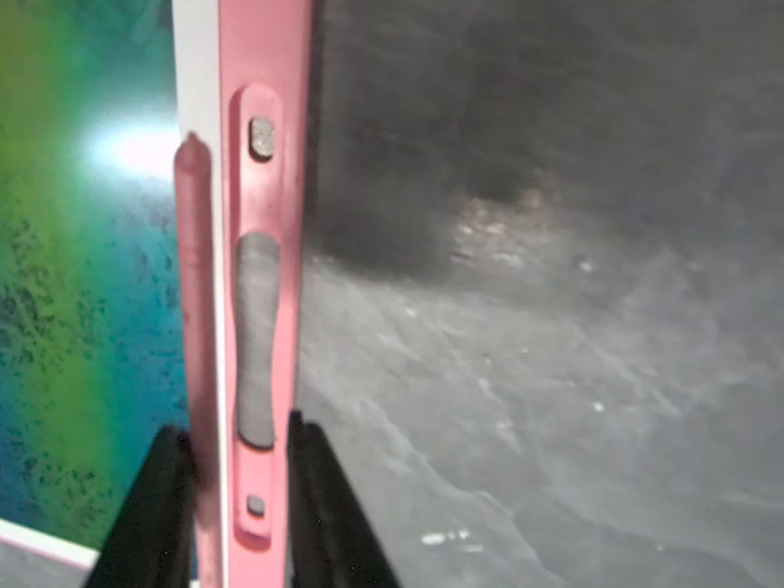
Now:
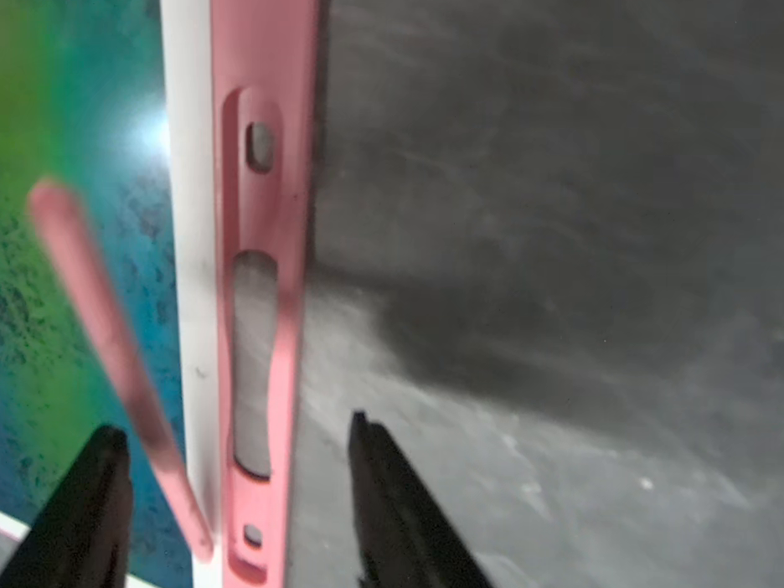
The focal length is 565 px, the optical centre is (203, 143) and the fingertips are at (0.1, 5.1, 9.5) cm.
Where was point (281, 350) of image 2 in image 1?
[283, 324]
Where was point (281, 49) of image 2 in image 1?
[281, 51]
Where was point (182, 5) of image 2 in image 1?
[192, 15]
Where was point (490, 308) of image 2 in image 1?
[464, 266]
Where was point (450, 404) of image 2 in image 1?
[432, 355]
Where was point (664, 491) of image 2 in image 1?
[613, 411]
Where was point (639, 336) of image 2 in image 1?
[586, 277]
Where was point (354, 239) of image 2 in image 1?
[344, 216]
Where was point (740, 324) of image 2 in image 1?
[664, 259]
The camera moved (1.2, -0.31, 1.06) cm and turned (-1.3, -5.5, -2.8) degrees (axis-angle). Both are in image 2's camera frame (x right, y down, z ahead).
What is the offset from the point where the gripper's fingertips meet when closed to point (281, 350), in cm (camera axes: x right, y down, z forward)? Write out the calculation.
Same point in image 1: (283, 324)
Lens distortion: small
With the camera's turn undone = (283, 324) rotated by (1.3, 5.5, 2.8) degrees = (330, 318)
Parallax in x = 330 − 281 = 49 px
Pixels from centre = 330 − 203 = 127 px
Depth = (focal length × move right − pixels from centre × move ahead) ÷ parallax = (565 × 1.2 − 127 × 1.06) ÷ 49 = (678 − 134.62) ÷ 49 = 543.38 ÷ 49 = 11.1 cm
Right of the camera ≈ 1.5 cm
Down from the camera ≈ 3.8 cm
Offset = (right, down, depth) − fingertips = (1.5, 3.8, 11.1) − (0.1, 5.1, 9.5) = (1.4, -1.3, 1.6) cm
Between the fingers? no
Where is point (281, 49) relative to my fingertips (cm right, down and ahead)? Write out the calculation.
Same point in image 1: (281, 51)
Lens distortion: small
With the camera's turn undone = (281, 51) rotated by (1.3, 5.5, 2.8) degrees = (342, 41)
Parallax in x = 342 − 281 = 61 px
Pixels from centre = 342 − 203 = 139 px
Depth = (focal length × move right − pixels from centre × move ahead) ÷ parallax = (565 × 1.2 − 139 × 1.06) ÷ 61 = (678 − 147.34) ÷ 61 = 530.66 ÷ 61 = 8.7 cm
Right of the camera = (x − centre x) × depth ÷ focal length = (281 − 203) × 8.7 ÷ 565 = 1.2 cm
Down from the camera = (y − centre y) × depth ÷ focal length = (49 − 143) × 8.7 ÷ 565 = -1.4 cm
Offset = (right, down, depth) − fingertips = (1.2, -1.4, 8.7) − (0.1, 5.1, 9.5) = (1.1, -6.5, -0.8) cm
Between the fingers? no
